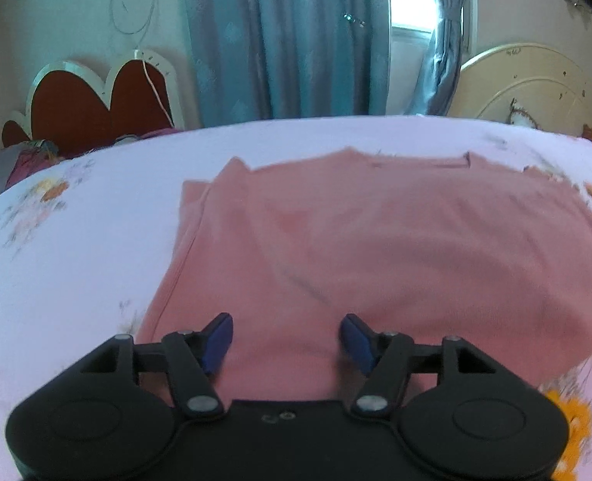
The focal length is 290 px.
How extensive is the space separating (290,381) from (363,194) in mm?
175

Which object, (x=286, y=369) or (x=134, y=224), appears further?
(x=134, y=224)

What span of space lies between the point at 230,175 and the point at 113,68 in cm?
132.7

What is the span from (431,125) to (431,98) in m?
0.89

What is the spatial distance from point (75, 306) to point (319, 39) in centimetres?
123.2

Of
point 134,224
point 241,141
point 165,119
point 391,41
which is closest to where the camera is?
point 134,224

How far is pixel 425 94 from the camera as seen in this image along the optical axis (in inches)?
43.67

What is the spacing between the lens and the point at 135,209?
0.27m

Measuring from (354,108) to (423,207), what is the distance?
3.580ft

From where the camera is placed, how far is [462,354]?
0.08m

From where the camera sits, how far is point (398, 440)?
46mm

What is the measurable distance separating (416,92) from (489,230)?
1260 millimetres

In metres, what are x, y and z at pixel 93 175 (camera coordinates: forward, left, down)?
(0.357, 0.311, -0.104)

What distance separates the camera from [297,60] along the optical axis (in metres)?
1.05

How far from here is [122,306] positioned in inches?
6.74

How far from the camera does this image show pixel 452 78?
3.342 feet

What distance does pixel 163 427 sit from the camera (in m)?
0.05

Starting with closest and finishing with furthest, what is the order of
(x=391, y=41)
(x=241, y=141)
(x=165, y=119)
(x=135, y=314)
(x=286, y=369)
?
(x=286, y=369) < (x=135, y=314) < (x=241, y=141) < (x=391, y=41) < (x=165, y=119)

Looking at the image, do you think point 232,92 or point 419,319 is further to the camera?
point 232,92

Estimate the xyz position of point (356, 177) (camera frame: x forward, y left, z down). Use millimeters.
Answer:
(282, -60, -64)

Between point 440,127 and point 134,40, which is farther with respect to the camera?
point 134,40

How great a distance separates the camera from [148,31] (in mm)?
936

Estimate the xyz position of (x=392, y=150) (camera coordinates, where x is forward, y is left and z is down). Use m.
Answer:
(0.341, -0.123, -0.115)
